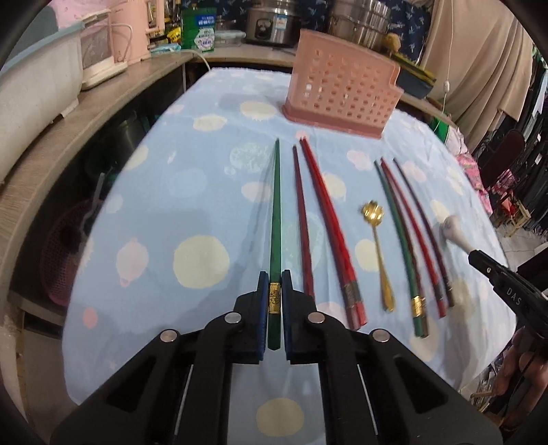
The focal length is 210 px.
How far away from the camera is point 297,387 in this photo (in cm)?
11.5

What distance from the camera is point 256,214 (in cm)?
19.3

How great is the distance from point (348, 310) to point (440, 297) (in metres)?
0.122

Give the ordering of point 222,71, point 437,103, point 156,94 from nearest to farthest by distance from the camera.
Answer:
1. point 222,71
2. point 156,94
3. point 437,103

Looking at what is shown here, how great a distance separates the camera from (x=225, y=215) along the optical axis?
18.7cm

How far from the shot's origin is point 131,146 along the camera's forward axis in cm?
46.6

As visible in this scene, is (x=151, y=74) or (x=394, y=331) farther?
(x=151, y=74)

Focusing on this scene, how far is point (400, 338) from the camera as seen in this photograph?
0.469ft

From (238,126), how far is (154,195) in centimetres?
15.0

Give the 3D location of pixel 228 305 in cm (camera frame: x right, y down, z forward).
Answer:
(-3.4, 6.1, 14.4)

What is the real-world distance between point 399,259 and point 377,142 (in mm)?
223

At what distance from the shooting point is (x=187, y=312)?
0.135m

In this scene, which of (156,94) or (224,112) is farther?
(156,94)

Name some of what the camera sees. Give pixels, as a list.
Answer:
- green chopstick (275, 219)

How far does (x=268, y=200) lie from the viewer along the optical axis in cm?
20.4

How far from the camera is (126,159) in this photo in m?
0.467

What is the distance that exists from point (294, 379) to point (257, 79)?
1.699 feet

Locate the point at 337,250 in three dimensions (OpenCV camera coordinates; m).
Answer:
(0.056, 0.025, 0.182)
